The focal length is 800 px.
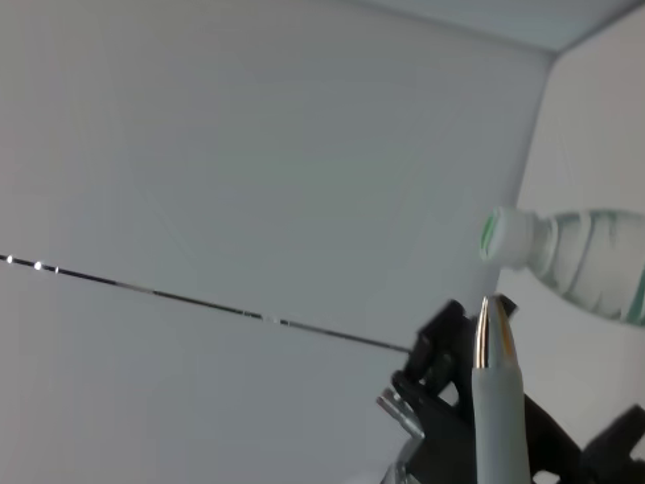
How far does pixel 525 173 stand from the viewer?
88.9 centimetres

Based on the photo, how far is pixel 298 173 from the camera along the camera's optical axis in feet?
2.859

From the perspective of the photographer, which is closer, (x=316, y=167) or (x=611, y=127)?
(x=611, y=127)

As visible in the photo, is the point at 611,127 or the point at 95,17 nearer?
the point at 611,127

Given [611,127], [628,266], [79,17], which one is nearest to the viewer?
[628,266]

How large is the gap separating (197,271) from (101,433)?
0.199 metres

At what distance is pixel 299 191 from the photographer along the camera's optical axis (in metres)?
0.873

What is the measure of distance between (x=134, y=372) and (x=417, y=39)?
47.2 cm

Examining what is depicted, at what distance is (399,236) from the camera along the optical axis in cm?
88.9

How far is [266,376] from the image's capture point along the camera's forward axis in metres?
0.874

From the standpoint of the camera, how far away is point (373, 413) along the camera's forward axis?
2.916 feet

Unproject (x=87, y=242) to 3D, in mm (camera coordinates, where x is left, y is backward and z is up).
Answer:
(249, -848, -1)

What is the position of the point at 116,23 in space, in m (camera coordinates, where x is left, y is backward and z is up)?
(0.215, -0.841, 0.229)

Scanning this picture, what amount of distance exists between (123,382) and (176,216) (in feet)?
0.613

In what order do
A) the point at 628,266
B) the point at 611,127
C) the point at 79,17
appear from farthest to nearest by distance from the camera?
the point at 79,17, the point at 611,127, the point at 628,266

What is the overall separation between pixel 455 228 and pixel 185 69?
1.119 ft

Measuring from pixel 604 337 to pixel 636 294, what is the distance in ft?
0.787

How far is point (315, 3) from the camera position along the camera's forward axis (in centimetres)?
86.2

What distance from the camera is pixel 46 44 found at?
2.736ft

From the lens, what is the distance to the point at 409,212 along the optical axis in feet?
2.917

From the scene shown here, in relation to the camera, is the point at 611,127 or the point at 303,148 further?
the point at 303,148

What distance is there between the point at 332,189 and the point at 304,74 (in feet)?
0.418

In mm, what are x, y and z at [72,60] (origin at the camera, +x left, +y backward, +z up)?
(261, -838, 189)
